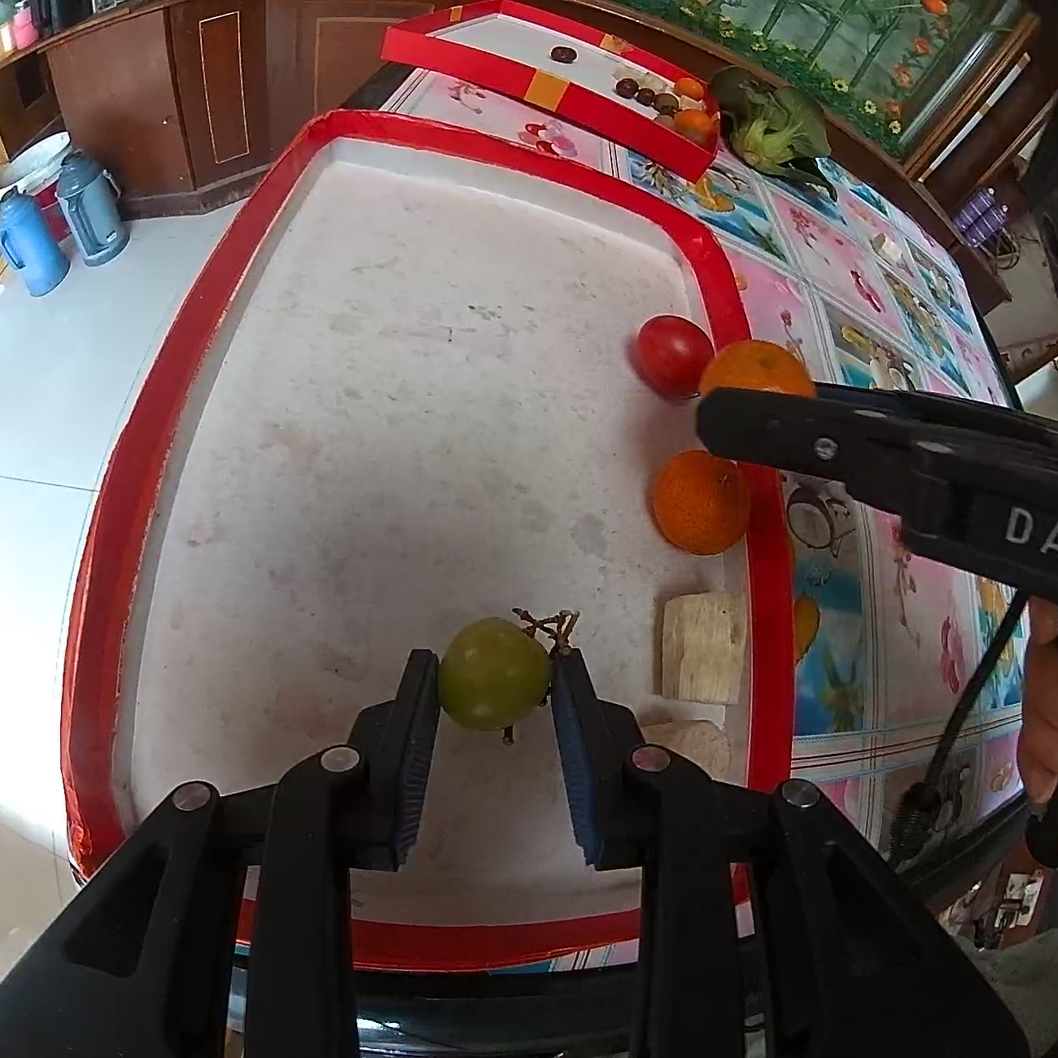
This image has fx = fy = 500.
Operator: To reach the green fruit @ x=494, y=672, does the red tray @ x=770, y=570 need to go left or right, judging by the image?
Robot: left
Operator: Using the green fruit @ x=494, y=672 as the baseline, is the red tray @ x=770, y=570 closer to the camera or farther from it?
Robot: farther
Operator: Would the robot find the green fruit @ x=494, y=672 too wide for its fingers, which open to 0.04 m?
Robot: no
